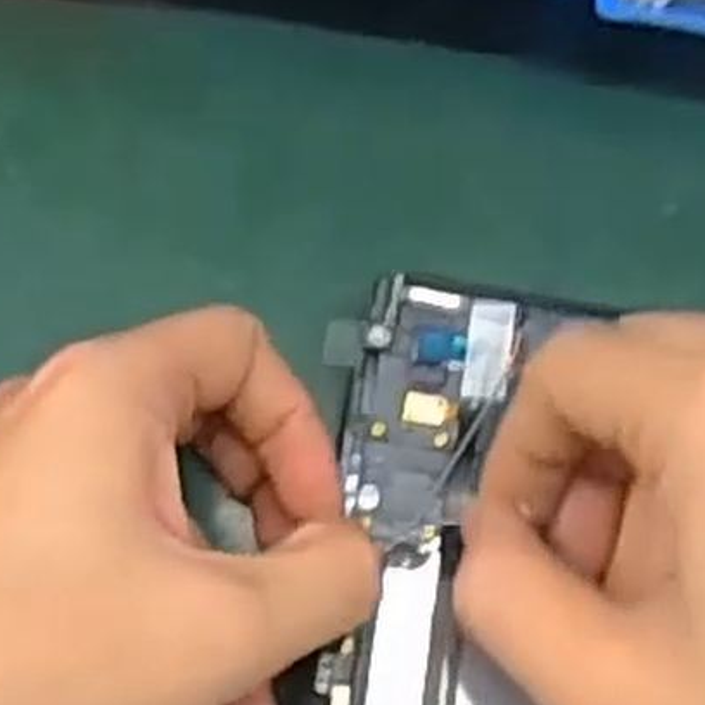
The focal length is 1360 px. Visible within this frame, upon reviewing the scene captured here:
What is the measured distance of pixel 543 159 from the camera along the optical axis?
360 millimetres

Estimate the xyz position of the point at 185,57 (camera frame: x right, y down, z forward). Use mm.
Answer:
(-46, -80, 366)

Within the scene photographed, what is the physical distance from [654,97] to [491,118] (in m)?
0.044

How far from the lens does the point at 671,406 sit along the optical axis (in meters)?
0.238

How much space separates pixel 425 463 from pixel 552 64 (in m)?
0.120

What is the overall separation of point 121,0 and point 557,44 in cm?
12.1

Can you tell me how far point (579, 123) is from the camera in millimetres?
361

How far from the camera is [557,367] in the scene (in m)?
0.268

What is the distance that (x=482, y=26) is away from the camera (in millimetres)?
364

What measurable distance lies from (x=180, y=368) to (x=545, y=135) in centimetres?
13.1

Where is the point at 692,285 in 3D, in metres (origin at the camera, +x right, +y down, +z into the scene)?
(0.088, -0.017, 0.352)

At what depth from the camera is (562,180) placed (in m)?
0.359

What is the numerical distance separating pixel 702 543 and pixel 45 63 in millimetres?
222

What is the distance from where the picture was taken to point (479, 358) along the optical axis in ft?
1.047

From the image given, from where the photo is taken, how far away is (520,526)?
280 millimetres

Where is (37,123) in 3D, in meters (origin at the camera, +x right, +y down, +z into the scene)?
(-0.084, -0.061, 0.362)

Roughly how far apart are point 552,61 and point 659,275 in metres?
0.065

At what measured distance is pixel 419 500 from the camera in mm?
311
